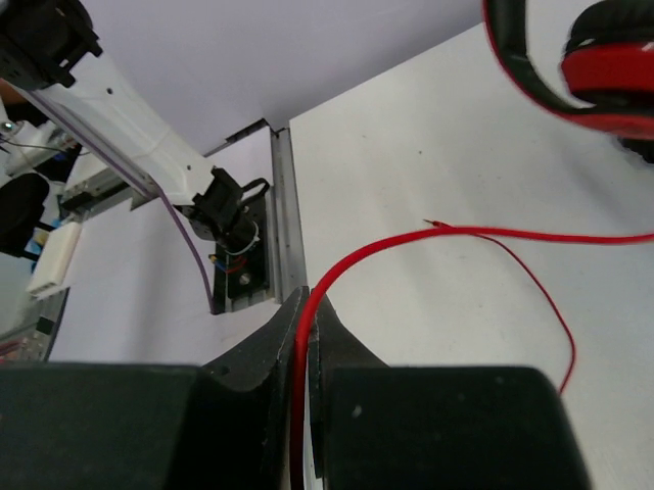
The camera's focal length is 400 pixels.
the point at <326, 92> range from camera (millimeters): 811
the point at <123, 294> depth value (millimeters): 744
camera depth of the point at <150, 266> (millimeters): 754
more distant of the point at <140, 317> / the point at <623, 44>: point at <140, 317>
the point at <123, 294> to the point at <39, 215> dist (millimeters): 930
